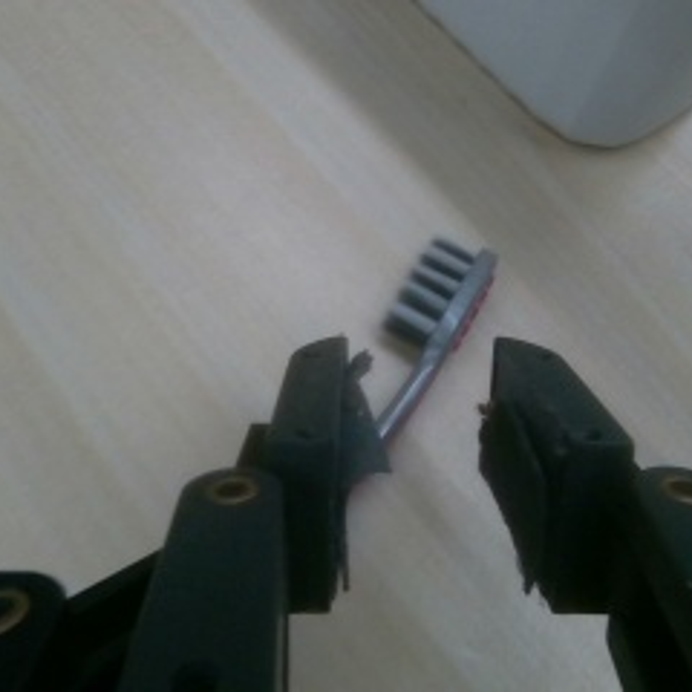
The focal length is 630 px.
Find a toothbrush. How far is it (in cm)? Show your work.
Pixel: (445, 289)
Endpoints: (386, 318), (452, 354)
Apparent size = sqrt((452 - 386)**2 + (354 - 318)**2) = 75 px
Actual size ~ 1.7 cm
Depth = focal length * actual size / apparent size = 630 * 1.7 / 75 = 14.3 cm
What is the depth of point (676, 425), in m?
0.148
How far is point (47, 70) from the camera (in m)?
0.166
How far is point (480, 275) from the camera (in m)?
0.150
